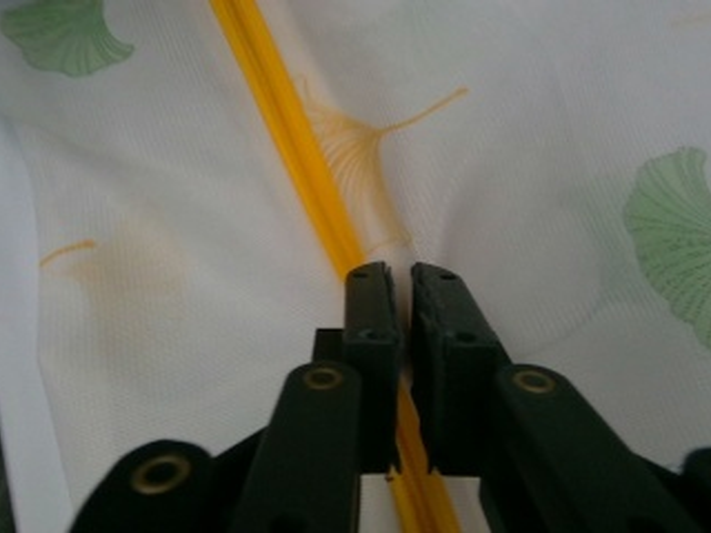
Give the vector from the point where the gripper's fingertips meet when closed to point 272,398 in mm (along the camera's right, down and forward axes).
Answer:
(-28, 25, 3)

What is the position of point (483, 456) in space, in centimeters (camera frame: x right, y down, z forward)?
(2.0, 2.9, 7.4)

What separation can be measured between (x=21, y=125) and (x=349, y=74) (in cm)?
10.6

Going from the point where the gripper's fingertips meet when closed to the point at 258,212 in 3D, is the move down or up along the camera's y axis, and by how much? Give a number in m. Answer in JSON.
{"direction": "up", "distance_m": 0.022}

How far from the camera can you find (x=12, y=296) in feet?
0.46

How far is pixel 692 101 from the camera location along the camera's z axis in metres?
0.14

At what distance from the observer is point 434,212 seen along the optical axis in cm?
13.5

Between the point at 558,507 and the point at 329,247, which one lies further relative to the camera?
the point at 329,247

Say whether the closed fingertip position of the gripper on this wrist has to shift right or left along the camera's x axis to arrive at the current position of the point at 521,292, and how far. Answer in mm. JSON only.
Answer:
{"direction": "right", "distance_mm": 36}

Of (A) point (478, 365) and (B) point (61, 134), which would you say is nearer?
(A) point (478, 365)

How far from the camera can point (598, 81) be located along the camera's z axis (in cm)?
14.2

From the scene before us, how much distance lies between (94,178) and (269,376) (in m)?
0.09

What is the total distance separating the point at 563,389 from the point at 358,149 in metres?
0.09

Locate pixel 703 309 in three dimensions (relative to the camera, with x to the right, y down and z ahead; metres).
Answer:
(0.089, 0.011, 0.123)

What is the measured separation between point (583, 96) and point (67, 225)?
157mm

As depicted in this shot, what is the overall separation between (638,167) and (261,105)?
110 mm

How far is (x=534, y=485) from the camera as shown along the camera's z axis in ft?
0.18

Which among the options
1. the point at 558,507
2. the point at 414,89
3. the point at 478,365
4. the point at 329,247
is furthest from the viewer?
the point at 414,89

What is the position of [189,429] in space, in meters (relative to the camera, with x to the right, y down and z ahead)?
(-0.043, 0.042, 0.123)

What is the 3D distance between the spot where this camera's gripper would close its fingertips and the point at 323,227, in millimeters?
24

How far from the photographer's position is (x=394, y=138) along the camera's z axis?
141 millimetres

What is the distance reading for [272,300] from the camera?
11.7 centimetres

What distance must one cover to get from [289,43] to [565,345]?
121 millimetres

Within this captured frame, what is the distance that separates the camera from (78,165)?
0.15 m

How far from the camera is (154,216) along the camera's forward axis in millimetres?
141

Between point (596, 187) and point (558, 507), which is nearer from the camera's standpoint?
point (558, 507)

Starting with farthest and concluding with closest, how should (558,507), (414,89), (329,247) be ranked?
(414,89), (329,247), (558,507)
